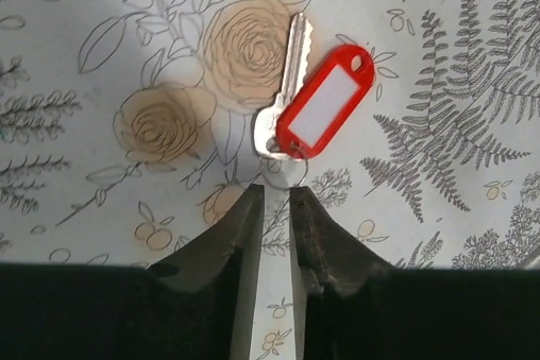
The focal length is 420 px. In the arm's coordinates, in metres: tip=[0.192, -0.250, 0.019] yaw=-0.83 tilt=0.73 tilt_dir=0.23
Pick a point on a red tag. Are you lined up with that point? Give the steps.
Red tag: pixel (324, 99)
Spot straight below the gripper: (264, 186)
Error right in the image ≈ 0.023 m
Error up in the image ≈ 0.033 m
Image right, in the arm's axes = (cos(yaw), sin(yaw)) = (cos(-0.83), sin(-0.83)) = (0.675, -0.738)
Image up, in the arm's axes = (-sin(yaw), cos(yaw)) = (0.738, 0.675)
Move = error right × image right + error up × image up = 0.023 × (0.675, -0.738) + 0.033 × (0.738, 0.675) = (0.040, 0.005) m
New position = tip + move = (0.192, -0.250) + (0.040, 0.005) = (0.232, -0.245) m
Length of the move = √(0.040² + 0.005²) = 0.040 m
Lined up (within 0.02 m)? 0.040 ≥ 0.02, so no
